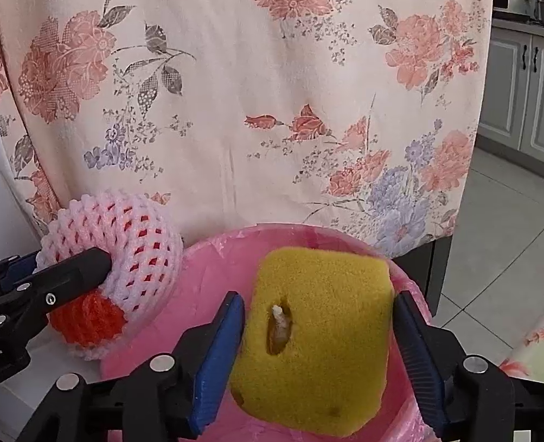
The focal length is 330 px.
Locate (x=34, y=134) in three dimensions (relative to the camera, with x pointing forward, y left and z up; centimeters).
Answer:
(25.3, 23.0, 7.9)

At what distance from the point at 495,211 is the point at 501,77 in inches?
29.00

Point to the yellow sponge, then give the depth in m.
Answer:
(315,343), 0.107 m

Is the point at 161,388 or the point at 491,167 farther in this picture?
the point at 491,167

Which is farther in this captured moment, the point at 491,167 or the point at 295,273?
the point at 491,167

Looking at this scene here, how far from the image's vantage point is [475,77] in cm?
44.9

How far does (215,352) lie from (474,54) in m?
0.57

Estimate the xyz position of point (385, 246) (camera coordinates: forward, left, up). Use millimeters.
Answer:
(531, -188, -43)

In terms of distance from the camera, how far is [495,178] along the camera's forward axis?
4.652ft

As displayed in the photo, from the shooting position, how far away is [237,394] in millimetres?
106

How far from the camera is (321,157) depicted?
1.303 feet

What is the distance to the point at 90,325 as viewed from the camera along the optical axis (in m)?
0.14

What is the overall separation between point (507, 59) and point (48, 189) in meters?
1.85

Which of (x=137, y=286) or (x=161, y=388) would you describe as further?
(x=137, y=286)

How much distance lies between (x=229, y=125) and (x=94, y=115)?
0.15 meters

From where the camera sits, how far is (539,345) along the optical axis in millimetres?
210

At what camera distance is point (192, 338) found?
9.3cm

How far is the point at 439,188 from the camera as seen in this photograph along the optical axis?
0.54 metres
